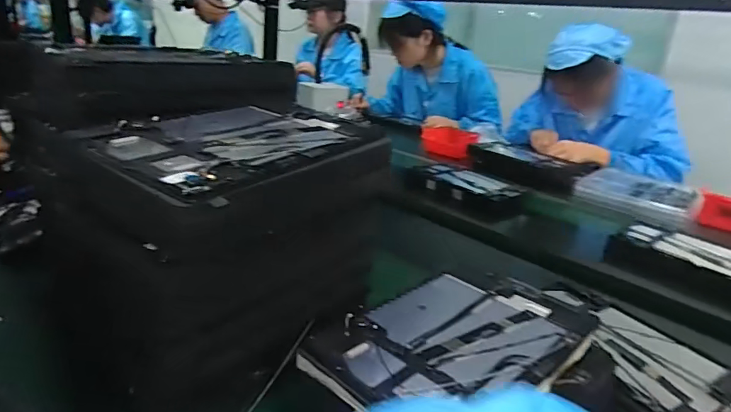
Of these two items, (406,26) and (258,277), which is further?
(406,26)

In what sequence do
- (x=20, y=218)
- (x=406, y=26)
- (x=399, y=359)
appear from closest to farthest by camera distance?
(x=399, y=359)
(x=20, y=218)
(x=406, y=26)

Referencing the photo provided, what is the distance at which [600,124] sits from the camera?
137.0cm

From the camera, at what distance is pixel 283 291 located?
1.392 ft

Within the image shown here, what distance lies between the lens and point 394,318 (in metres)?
0.428

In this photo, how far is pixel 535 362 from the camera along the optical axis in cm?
38.2

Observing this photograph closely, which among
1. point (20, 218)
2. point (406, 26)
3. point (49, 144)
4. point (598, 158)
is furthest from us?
point (406, 26)

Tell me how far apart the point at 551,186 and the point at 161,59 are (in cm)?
98.7

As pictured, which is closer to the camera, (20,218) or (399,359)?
(399,359)

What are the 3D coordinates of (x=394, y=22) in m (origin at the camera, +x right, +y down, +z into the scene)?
(0.092, -0.614, 1.549)

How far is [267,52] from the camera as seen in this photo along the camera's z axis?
1689mm

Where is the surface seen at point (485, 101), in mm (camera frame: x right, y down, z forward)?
(409, -363, 1627)

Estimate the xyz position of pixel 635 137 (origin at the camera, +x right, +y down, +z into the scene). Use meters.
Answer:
(0.727, -0.188, 1.311)

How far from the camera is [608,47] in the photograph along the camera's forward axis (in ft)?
3.964

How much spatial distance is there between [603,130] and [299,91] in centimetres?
103.5

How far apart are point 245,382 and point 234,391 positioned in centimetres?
1.1

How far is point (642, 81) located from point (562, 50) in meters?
0.291

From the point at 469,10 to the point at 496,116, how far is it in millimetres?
1195

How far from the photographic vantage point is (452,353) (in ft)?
1.279

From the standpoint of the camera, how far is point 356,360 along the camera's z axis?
14.46 inches

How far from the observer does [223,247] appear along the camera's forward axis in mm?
371

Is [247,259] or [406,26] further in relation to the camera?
[406,26]

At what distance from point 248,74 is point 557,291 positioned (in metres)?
0.474
